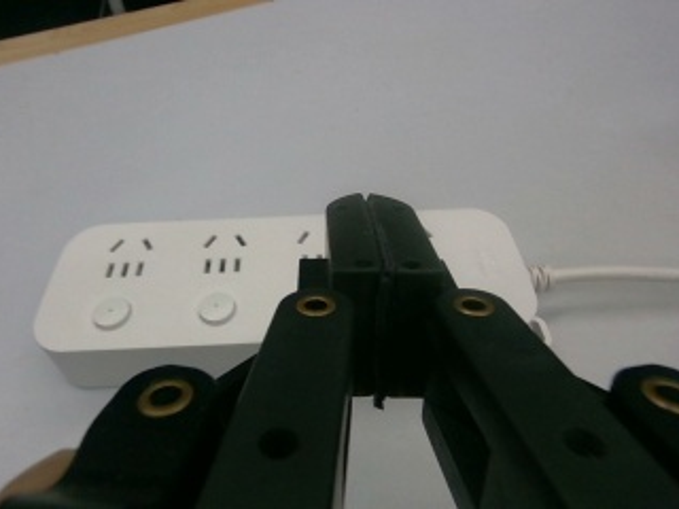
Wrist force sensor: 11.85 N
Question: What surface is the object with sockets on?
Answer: A pale, flat tabletop

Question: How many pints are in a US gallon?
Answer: There are 8 US pints in a US gallon.

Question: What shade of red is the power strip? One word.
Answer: White

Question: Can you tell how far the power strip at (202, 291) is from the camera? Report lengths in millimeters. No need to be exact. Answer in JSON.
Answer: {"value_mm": 190}

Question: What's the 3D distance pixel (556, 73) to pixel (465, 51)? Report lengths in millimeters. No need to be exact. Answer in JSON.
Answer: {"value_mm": 76}

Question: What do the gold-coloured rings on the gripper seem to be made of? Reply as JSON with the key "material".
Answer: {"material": "metal"}

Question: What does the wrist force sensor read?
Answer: The wrist force sensor reads 11.85 N.

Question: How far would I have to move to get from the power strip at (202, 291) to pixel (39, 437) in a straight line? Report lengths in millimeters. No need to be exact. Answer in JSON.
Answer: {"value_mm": 87}

